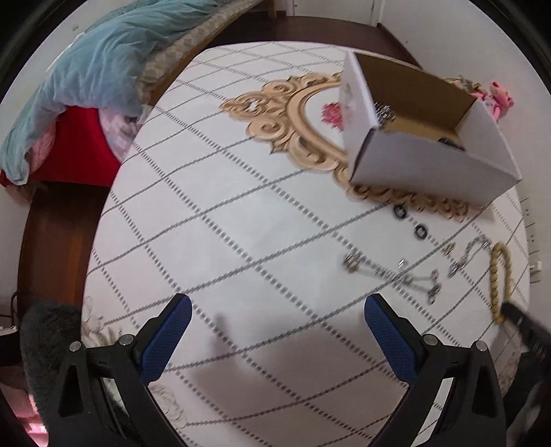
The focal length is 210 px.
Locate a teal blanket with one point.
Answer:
(86, 75)

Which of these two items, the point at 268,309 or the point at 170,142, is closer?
the point at 268,309

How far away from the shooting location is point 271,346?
13.6 cm

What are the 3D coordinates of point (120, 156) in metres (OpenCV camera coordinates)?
(-0.345, -0.170, 0.347)

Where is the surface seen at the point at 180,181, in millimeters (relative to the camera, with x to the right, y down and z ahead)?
(-91, -49, 180)

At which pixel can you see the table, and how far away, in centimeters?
[224,224], 16.5 centimeters

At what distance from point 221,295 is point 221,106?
0.671ft

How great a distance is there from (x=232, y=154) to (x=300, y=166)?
0.211 ft

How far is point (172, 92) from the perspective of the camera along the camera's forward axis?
0.231 metres

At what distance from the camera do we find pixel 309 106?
7.88 inches

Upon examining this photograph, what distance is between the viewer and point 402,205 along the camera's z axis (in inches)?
6.34

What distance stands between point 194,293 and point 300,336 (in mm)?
86

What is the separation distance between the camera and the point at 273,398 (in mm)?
123

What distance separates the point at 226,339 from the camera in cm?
13.9

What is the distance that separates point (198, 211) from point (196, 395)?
0.157 metres

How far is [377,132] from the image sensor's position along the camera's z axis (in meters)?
0.104

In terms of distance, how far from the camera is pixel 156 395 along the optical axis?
12.2 cm

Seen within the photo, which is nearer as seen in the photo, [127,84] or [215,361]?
[215,361]

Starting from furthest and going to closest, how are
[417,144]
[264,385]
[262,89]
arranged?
[262,89], [264,385], [417,144]

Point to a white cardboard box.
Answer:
(427, 137)
